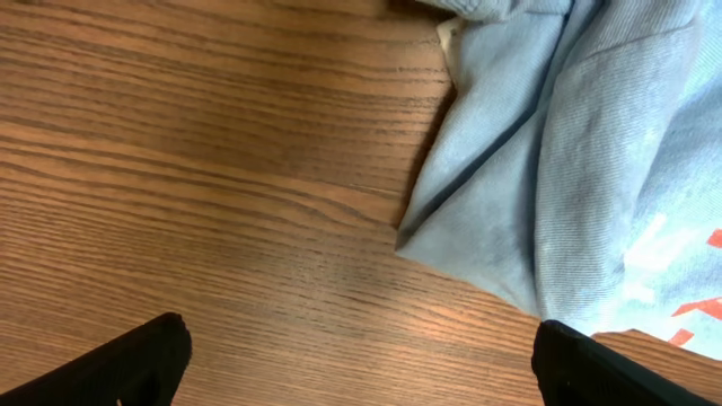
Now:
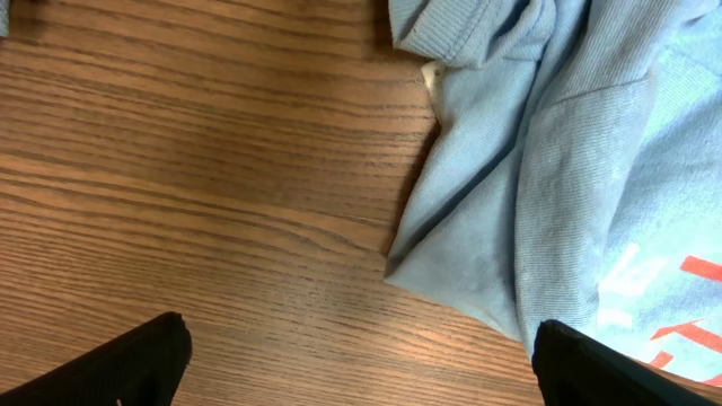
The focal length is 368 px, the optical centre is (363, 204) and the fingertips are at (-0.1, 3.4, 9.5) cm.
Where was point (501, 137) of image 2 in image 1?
[522, 99]
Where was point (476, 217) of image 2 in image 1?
[494, 185]
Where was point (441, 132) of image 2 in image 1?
[458, 96]
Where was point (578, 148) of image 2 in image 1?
[609, 106]
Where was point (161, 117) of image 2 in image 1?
[164, 82]
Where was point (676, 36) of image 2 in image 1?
out of view
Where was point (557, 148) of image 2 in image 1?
[586, 107]
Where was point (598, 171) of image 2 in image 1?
[631, 132]
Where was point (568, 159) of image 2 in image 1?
[597, 119]
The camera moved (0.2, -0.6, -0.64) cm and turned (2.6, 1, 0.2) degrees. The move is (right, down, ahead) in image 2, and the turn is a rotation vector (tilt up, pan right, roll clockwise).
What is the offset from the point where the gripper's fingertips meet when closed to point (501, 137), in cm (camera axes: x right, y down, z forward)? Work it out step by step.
Same point in image 1: (522, 99)
Lens distortion: small
Corrected for the turn = (522, 99) rotated by (-2.6, -1, -0.2) degrees = (512, 117)
Disparity in y = 117 - 137 = -20 px
Pixels from centre = 117 - 204 = -87 px
Depth = (focal length * move down - pixels from centre * move ahead) / disparity = (368 * (-0.6) - (-87) * (-0.64)) / (-20) = (-220.8 - 55.68) / (-20) = -276.48 / (-20) = 13.8 cm
Right of the camera = (x - centre x) * depth / focal length = (501 - 363) * 13.8 / 368 = 5.2 cm
Down from the camera = (y - centre y) * depth / focal length = (137 - 204) * 13.8 / 368 = -2.5 cm
From the fingertips = (right, down, depth) - fingertips = (5.2, -2.5, 13.8) - (-0.1, 3.4, 9.5) = (5.3, -5.9, 4.3) cm
Would the fingertips close on that exact spot? no
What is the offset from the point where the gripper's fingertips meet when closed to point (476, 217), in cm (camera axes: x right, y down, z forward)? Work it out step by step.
Same point in image 1: (494, 185)
Lens distortion: small
Corrected for the turn = (494, 185) rotated by (-2.6, -1, -0.2) degrees = (487, 201)
Disparity in y = 201 - 217 = -16 px
Pixels from centre = 201 - 204 = -3 px
Depth = (focal length * move down - pixels from centre * move ahead) / disparity = (368 * (-0.6) - (-3) * (-0.64)) / (-16) = (-220.8 - 1.92) / (-16) = -222.72 / (-16) = 13.9 cm
Right of the camera = (x - centre x) * depth / focal length = (476 - 363) * 13.9 / 368 = 4.3 cm
Down from the camera = (y - centre y) * depth / focal length = (217 - 204) * 13.9 / 368 = 0.5 cm
From the fingertips = (right, down, depth) - fingertips = (4.3, 0.5, 13.9) - (-0.1, 3.4, 9.5) = (4.4, -2.9, 4.4) cm
Would the fingertips close on that exact spot? no
